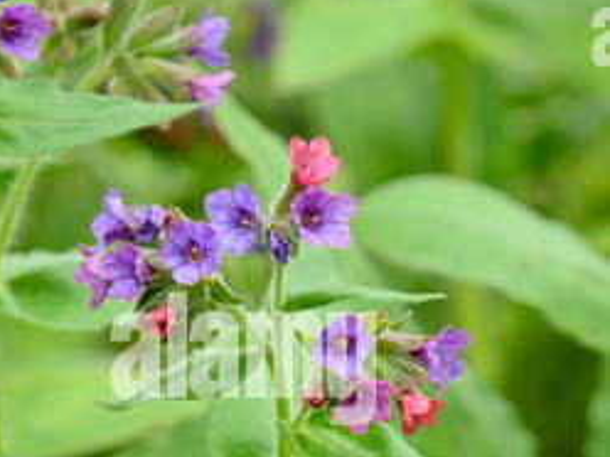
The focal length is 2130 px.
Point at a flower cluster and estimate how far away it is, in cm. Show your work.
Position in the image: (215, 237)
Edge pixels: (77, 271), (352, 197)
Span in the image = √((352 - 77)² + (271 - 197)²) = 285 px
Actual span ≈ 5.6 cm
Depth = focal length · actual span / span in the image = 2130 · 5.6 / 285 = 41.9 cm
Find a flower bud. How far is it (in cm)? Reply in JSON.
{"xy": [121, 11], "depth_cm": 47.7}
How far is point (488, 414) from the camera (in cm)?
55.2
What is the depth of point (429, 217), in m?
0.561
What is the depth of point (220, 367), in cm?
43.7
